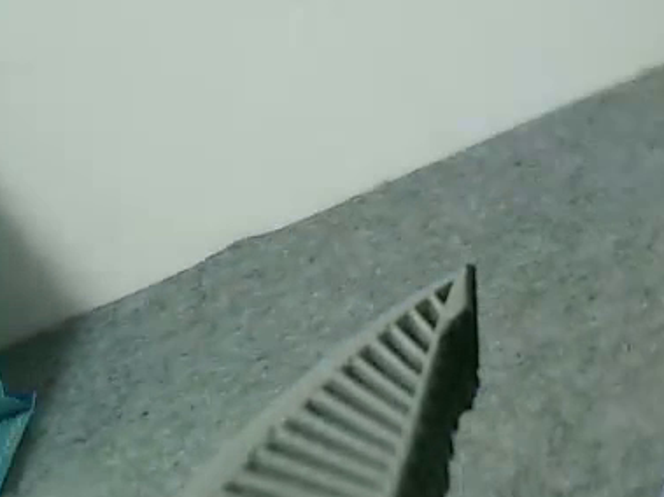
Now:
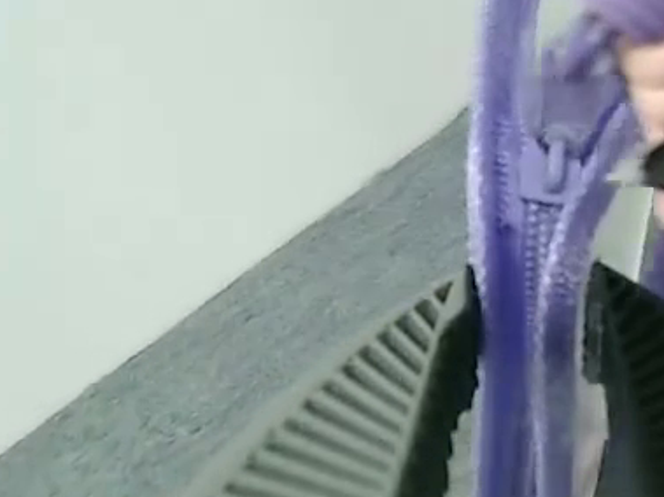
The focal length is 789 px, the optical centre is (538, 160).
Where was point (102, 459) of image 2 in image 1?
[386, 229]
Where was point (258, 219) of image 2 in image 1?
[537, 69]
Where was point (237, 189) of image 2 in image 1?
[527, 39]
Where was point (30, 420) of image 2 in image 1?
[336, 184]
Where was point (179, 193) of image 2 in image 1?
[483, 31]
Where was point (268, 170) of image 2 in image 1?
[556, 28]
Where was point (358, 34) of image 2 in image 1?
out of view
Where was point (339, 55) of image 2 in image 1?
out of view
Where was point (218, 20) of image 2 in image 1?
out of view
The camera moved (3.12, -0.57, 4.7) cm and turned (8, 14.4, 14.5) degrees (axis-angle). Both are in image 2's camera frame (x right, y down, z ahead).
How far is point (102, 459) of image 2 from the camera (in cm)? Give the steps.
Match in image 1: (386, 229)
Lens distortion: small
Without the rotation = (386, 229) rotated by (-8, -14.4, -14.5) degrees = (200, 419)
Disparity in x = 200 - 102 = 98 px
Pixels from centre = 200 - 538 = -338 px
Depth = (focal length * move right - pixels from centre * move ahead) / disparity = (789 * 3.12 - (-338) * 4.7) / 98 = (2461.68 - (-1588.6)) / 98 = 4050.28 / 98 = 41.3 cm
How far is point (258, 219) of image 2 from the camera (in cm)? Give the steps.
Match in image 1: (537, 69)
Lens distortion: small
Without the rotation = (537, 69) rotated by (-8, -14.4, -14.5) degrees = (327, 207)
Disparity in x = 327 - 258 = 69 px
Pixels from centre = 327 - 538 = -211 px
Depth = (focal length * move right - pixels from centre * move ahead) / disparity = (789 * 3.12 - (-211) * 4.7) / 69 = (2461.68 - (-991.7)) / 69 = 3453.38 / 69 = 50.0 cm
